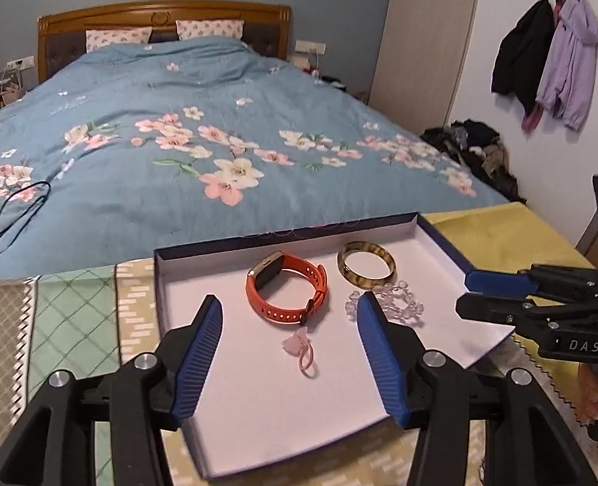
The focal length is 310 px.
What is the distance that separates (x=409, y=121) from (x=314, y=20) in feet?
3.493

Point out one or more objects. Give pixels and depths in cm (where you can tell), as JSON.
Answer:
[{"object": "patterned cloth", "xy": [48, 340], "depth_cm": 17.9}, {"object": "pink hair tie", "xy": [305, 350]}, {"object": "mottled amber bangle", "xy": [367, 271]}, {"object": "orange watch", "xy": [287, 292], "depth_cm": 27.2}, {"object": "bed", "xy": [185, 138], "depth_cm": 60.1}, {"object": "shallow tray", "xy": [260, 409], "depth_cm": 18.7}]

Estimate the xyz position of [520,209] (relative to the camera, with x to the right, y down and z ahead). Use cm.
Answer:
(43.4, -5.6, 49.5)

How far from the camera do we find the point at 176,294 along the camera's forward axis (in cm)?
24.8

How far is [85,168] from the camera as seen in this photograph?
453 mm

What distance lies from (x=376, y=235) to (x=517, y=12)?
186.9 cm

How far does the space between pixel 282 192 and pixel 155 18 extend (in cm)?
183.6

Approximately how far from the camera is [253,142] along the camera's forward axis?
745 millimetres

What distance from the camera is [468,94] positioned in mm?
1601

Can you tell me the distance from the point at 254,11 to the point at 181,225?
77.69 inches

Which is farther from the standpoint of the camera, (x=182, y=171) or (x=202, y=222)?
(x=182, y=171)

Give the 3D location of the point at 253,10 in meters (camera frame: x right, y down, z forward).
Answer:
(-0.298, -1.561, 1.657)

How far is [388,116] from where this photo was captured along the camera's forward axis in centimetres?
232.8

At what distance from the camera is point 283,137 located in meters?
0.820

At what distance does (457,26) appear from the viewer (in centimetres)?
147.7

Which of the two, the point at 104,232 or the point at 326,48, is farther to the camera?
the point at 326,48

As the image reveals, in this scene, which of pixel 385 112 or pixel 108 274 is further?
pixel 385 112

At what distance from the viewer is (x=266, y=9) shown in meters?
1.691
